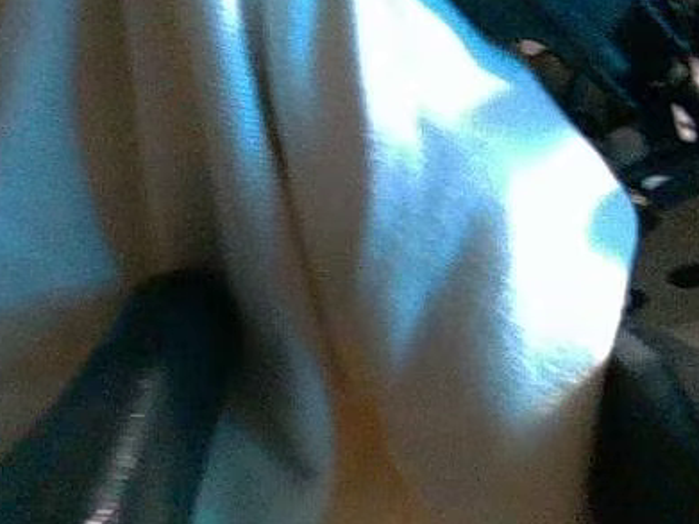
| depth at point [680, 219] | 3.6 inches |
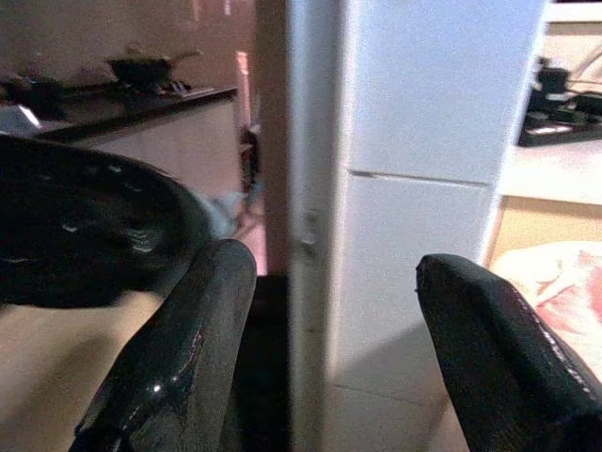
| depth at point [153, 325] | 2.6 inches |
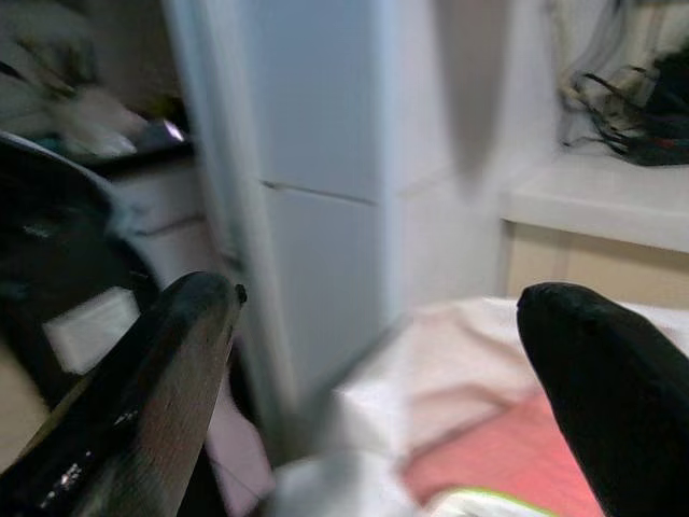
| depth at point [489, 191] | 15.4 inches |
